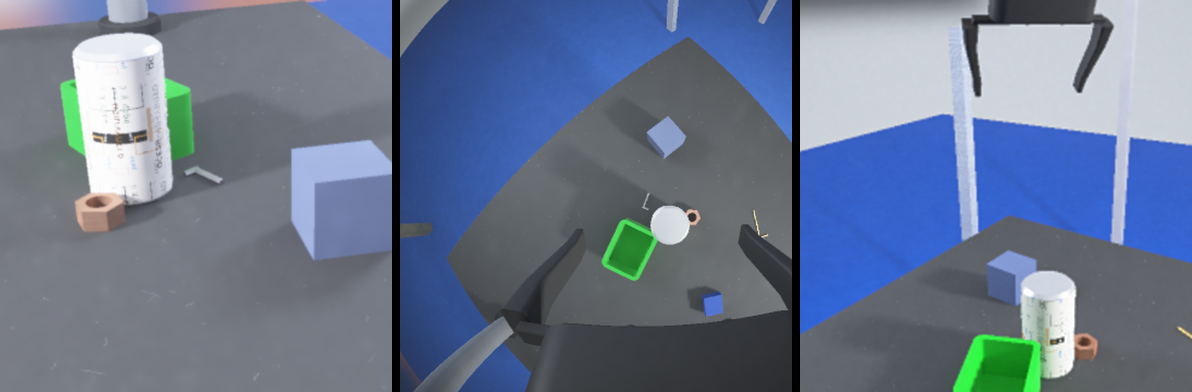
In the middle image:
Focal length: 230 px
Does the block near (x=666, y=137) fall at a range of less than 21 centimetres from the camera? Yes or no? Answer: no
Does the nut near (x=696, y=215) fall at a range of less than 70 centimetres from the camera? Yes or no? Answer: yes
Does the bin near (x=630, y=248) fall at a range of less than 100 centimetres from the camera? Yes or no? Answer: yes
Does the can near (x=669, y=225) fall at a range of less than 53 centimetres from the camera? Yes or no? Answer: yes
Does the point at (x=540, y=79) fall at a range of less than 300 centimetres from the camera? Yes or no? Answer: yes
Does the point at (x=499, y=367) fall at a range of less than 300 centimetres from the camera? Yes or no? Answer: yes
